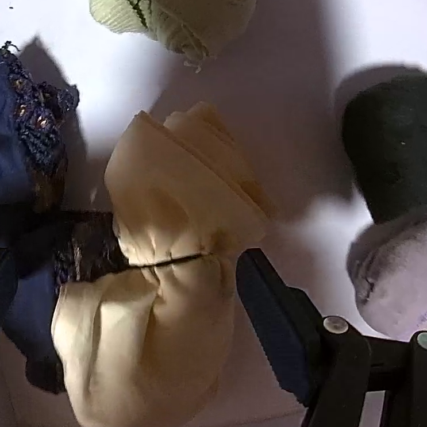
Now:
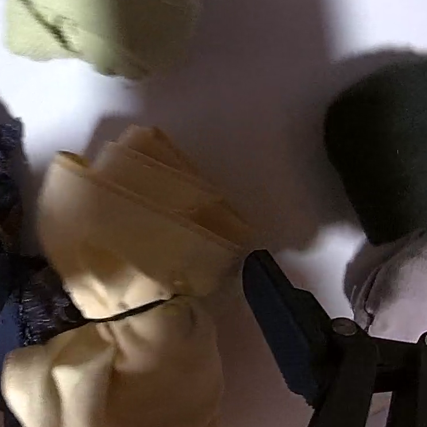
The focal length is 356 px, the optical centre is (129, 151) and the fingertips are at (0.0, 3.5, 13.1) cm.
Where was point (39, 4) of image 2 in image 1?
out of view
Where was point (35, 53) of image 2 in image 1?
[114, 23]
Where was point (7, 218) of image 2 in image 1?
[52, 173]
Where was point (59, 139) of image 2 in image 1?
[110, 107]
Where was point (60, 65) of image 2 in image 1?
[126, 39]
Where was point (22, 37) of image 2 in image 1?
[105, 8]
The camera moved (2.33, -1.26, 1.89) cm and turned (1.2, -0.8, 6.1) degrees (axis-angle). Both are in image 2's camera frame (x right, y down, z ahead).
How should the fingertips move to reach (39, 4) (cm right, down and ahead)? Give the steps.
In image 1: out of view, so can't triangulate
Depth by eye ≈ 13.8 cm
Right of the camera ≈ -3.8 cm
Down from the camera ≈ -6.2 cm
Offset = (right, down, depth) − fingertips = (-3.8, -6.2, 13.8) − (0.0, 3.5, 13.1) = (-3.8, -9.7, 0.7) cm
If I closed now, would that point be between the fingertips? no
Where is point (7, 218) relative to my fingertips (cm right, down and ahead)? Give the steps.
In image 1: (52, 173)
Lens distortion: too large to triangulate
Depth by eye ≈ 14.4 cm
Right of the camera ≈ -5.2 cm
Down from the camera ≈ 2.8 cm
Offset = (right, down, depth) − fingertips = (-5.2, 2.8, 14.4) − (0.0, 3.5, 13.1) = (-5.2, -0.7, 1.3) cm
If I closed now, would that point be between the fingertips? no
